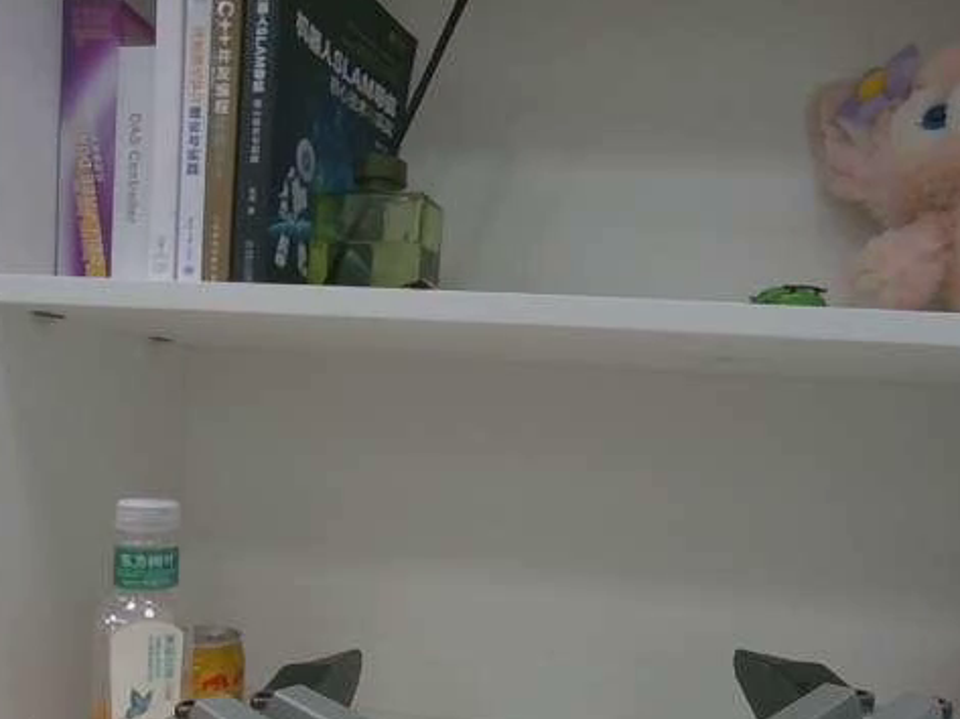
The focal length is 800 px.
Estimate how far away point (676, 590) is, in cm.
69.5
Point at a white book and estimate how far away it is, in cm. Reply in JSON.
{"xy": [128, 256], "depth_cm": 55.7}
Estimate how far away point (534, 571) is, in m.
0.711
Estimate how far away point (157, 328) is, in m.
0.606
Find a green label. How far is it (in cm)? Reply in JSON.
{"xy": [136, 567], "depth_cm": 52.2}
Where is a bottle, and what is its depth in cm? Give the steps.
Position in the image: (136, 673)
Edge pixels: (94, 654), (183, 657)
Size in the image = sqrt((183 - 94)^2 + (657 - 654)^2) = 89 px
Physical size ≈ 5.4 cm
Distance = focal length * physical size / size in the image = 800 * 5.4 / 89 = 48.5 cm
